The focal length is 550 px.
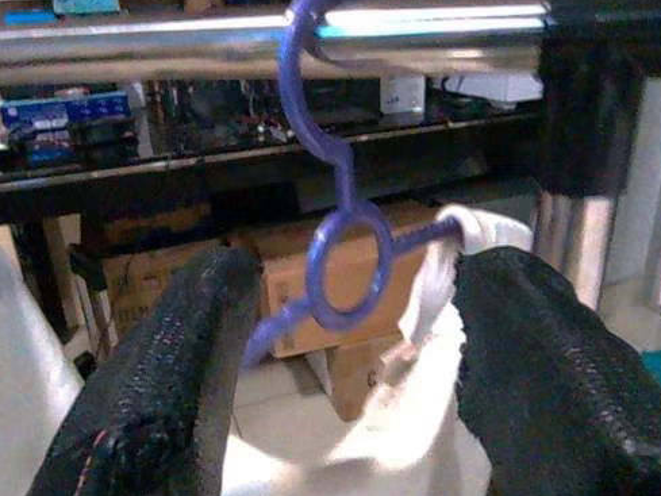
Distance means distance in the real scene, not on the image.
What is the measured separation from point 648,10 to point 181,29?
12.3 cm

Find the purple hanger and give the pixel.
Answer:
[338,241]

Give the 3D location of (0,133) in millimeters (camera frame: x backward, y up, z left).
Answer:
(-1049, 231, 664)

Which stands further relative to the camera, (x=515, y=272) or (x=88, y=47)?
(x=88, y=47)

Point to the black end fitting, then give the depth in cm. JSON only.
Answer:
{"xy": [638, 26], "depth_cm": 12.8}

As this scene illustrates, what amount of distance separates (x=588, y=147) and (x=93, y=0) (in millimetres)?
1347

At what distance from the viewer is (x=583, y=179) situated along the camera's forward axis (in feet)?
0.478

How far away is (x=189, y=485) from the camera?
0.207 feet

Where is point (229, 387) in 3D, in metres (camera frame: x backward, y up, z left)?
(-0.077, -0.020, 0.014)

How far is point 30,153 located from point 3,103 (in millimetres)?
279

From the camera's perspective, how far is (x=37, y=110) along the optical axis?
3.843 ft

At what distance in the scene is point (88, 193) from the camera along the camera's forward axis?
0.888 meters

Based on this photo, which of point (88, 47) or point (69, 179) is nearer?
point (88, 47)

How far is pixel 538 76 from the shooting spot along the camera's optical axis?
0.144m

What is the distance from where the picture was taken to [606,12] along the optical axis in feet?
0.428

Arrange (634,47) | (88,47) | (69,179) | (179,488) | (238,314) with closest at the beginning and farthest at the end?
(179,488) < (238,314) < (634,47) < (88,47) < (69,179)

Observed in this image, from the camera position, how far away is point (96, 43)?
0.162 metres

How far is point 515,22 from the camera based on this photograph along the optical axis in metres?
0.138

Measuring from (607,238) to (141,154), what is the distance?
2.912ft
